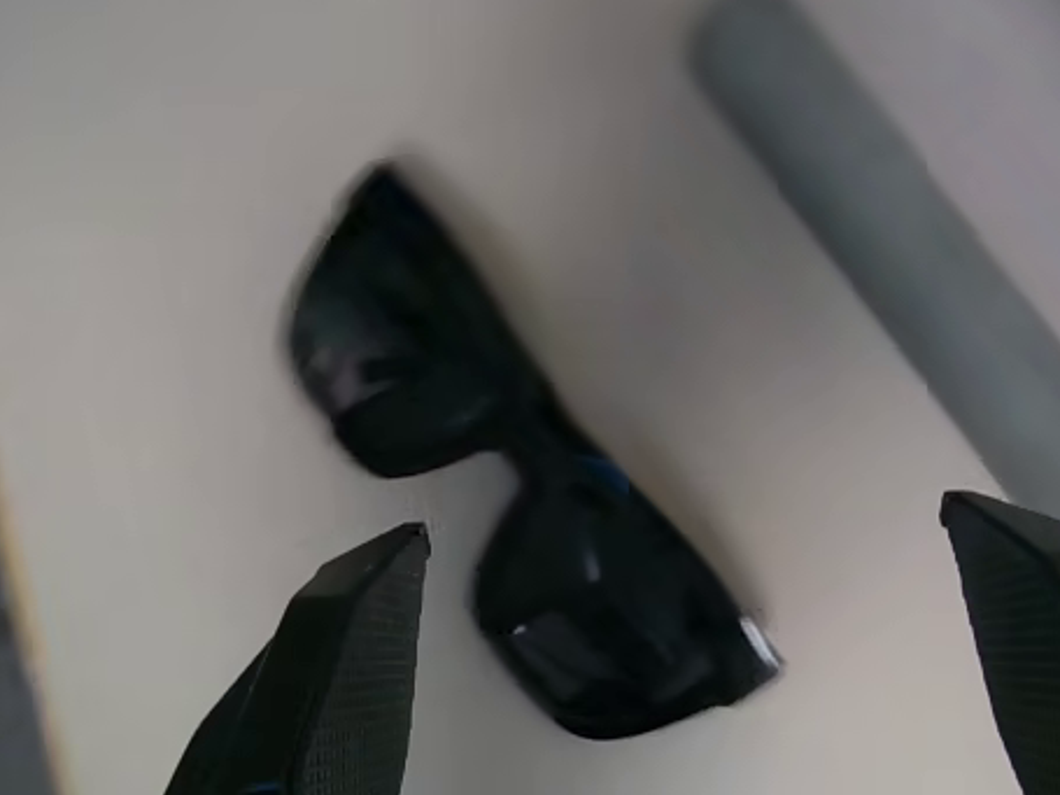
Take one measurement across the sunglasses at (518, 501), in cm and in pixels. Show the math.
True size ≈ 13.6 cm
Edges: (320, 248), (687, 717)
Size in the image = √((687 - 320)² + (717 - 248)²) = 596 px
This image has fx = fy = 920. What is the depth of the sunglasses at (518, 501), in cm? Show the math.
Distance = focal length · true size / size in the image = 920 · 13.6 / 596 = 21.0 cm
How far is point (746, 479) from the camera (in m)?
0.22
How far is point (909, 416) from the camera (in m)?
0.23
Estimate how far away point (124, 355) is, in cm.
21.7
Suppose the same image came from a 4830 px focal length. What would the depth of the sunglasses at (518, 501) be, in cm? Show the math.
Distance = focal length · true size / size in the image = 4830 · 13.6 / 596 = 110.2 cm
